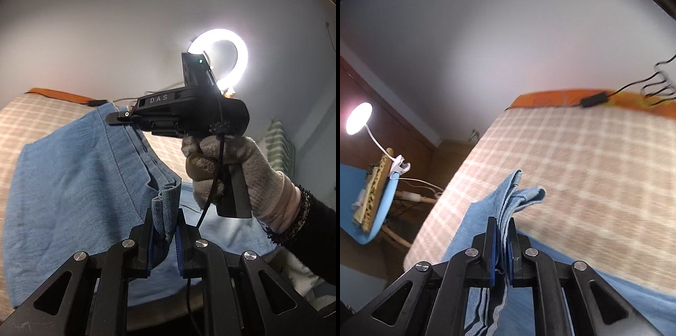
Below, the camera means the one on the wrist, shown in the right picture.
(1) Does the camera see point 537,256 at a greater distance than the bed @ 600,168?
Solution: nope
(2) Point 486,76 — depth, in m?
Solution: 0.500 m
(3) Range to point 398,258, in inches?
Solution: 34.9 in
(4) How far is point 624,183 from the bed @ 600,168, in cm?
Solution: 4.4 cm
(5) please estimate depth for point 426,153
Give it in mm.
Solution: 1397 mm
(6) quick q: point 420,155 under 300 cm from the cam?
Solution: yep
